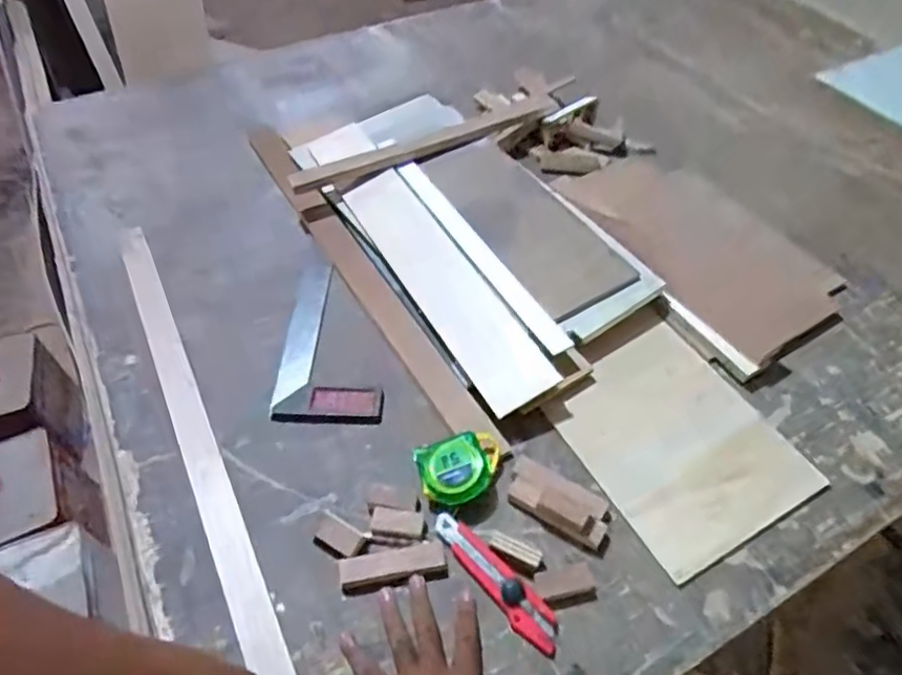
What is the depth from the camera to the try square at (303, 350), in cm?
75.9
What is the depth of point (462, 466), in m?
0.620
